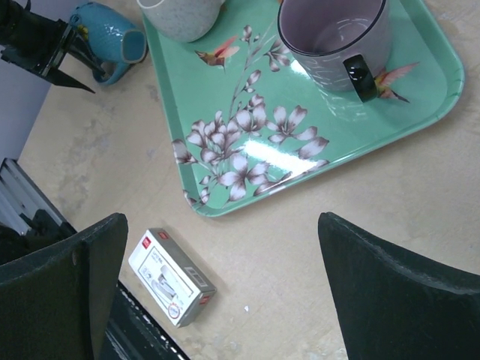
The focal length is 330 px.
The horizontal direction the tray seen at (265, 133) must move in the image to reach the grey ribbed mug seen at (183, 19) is left.
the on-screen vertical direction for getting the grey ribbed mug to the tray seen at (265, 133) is down
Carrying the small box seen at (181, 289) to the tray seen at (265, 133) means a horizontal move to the right in the frame.
